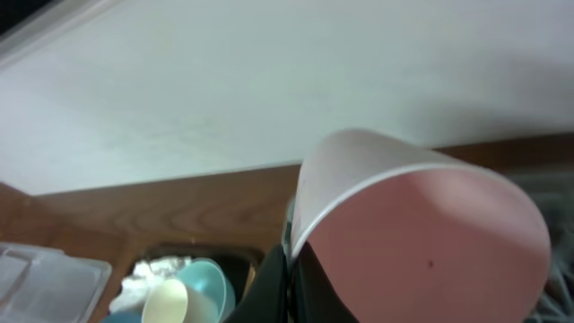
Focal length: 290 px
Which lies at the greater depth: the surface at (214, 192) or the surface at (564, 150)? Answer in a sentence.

The surface at (214, 192) is the more distant one.

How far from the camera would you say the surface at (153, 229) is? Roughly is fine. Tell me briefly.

About 24 in from the camera.

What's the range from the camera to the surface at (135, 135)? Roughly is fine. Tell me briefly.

Looks like 22 in.

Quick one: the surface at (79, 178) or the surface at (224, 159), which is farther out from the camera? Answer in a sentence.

The surface at (79, 178) is the more distant one.

